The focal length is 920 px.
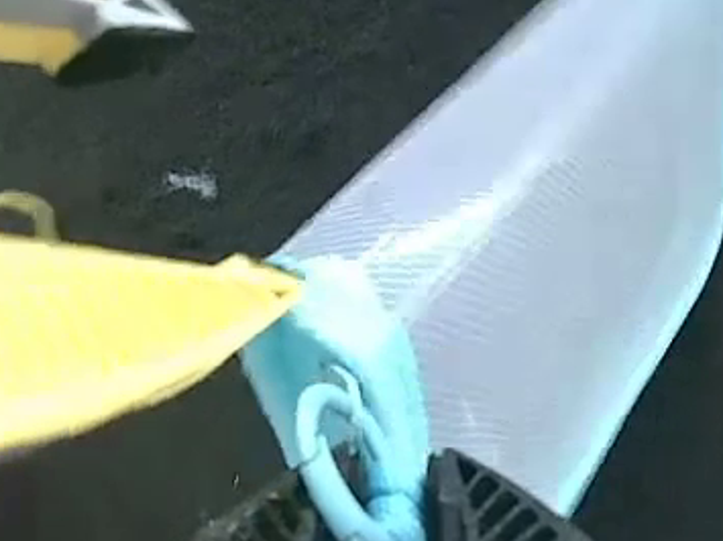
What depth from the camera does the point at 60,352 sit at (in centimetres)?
10.3

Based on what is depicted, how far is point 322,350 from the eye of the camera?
13.4 cm

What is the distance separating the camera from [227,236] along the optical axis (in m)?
0.314

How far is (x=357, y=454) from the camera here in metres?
0.130

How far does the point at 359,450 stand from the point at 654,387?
8.34 inches

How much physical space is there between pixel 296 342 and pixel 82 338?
37mm

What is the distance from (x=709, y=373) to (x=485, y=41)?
5.56 inches

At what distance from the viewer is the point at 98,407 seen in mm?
106

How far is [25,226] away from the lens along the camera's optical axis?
1.025 feet

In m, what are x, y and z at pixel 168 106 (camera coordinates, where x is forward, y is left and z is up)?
(0.319, 0.063, 0.054)

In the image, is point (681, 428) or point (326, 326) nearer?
point (326, 326)

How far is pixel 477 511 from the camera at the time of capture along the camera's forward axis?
0.386 ft

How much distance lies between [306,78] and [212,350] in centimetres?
21.2

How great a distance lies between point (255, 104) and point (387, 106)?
0.146 feet

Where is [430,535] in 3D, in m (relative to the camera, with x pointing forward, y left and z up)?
(0.124, -0.009, -0.036)

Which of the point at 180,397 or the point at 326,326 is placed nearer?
the point at 326,326

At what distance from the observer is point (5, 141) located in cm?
31.6

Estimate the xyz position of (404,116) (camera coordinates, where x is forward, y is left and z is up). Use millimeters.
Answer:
(323, -15, 53)

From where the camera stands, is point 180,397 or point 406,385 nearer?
point 406,385

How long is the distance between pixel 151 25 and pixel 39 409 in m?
0.085

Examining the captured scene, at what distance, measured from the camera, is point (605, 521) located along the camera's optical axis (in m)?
0.308
